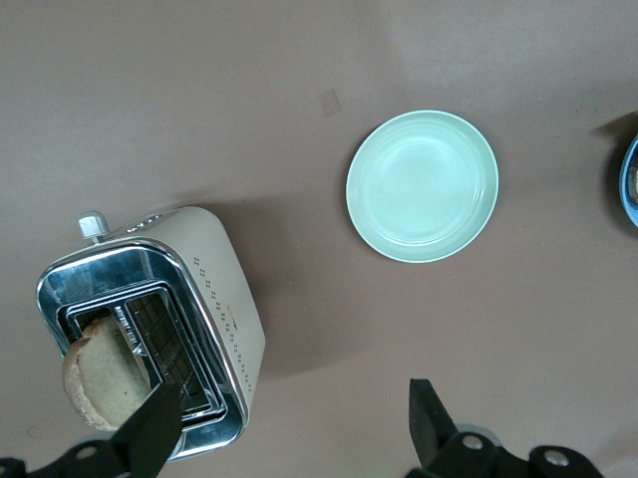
Query: Distance of the toaster from the gripper fingertips?
a: 15.2 cm
b: 36.3 cm
c: 23.4 cm
Result: c
Query: What translation, sideways and vertical only, points the jaws at the plate at (422, 186)?
a: right: 14.3 cm, down: 10.7 cm
b: left: 14.3 cm, up: 10.7 cm
c: right: 14.3 cm, up: 10.7 cm
d: left: 14.3 cm, down: 10.7 cm
Result: c
Query: Relative to my gripper, is the bread at (107, 387) on the left or the right?
a: right
b: left
Result: b
